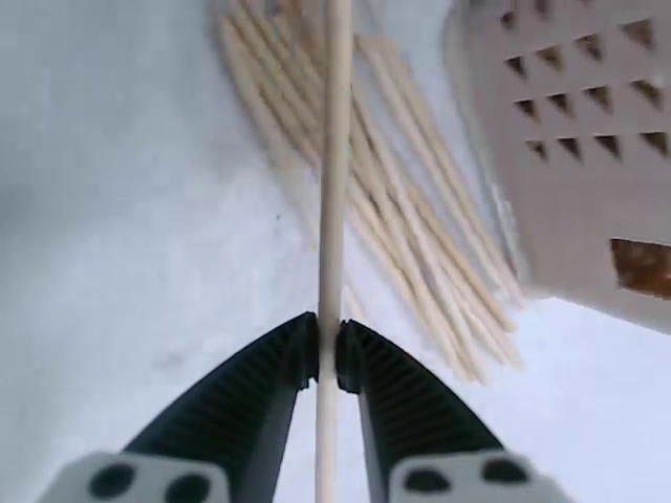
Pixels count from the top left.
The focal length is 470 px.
Let me know the depth of the surface at (x=304, y=441).
Answer:
23.0 centimeters
Farther one, the surface at (x=312, y=17) or the surface at (x=425, y=453)?
Answer:
the surface at (x=312, y=17)
does the camera sit more than 60 centimeters from the surface at (x=454, y=319)
Answer:
no
Do you think the surface at (x=534, y=288) or the surface at (x=277, y=66) is closer to the camera?
Answer:
the surface at (x=277, y=66)
Between the surface at (x=304, y=441) and the surface at (x=534, y=288), what's the distance?
Answer:
14.3 centimeters
